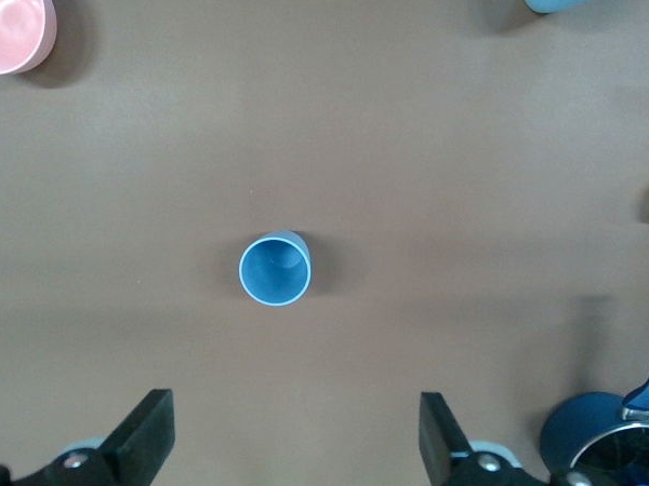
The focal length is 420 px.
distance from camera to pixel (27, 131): 53.4 cm
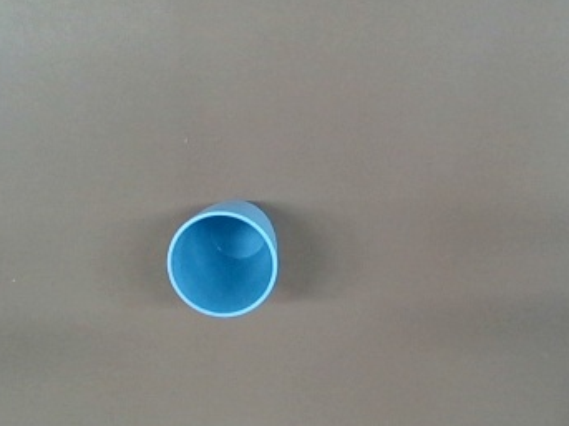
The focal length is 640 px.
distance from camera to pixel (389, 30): 51.7 cm
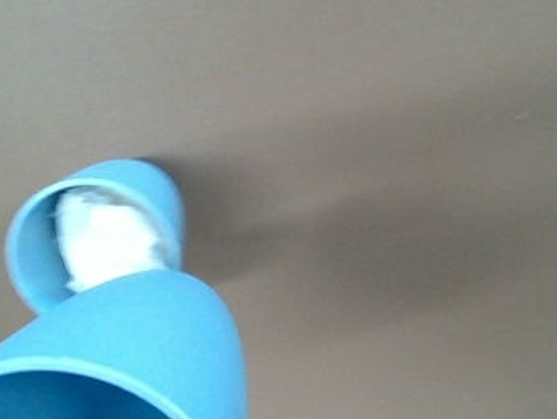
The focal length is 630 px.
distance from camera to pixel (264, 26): 36.1 cm
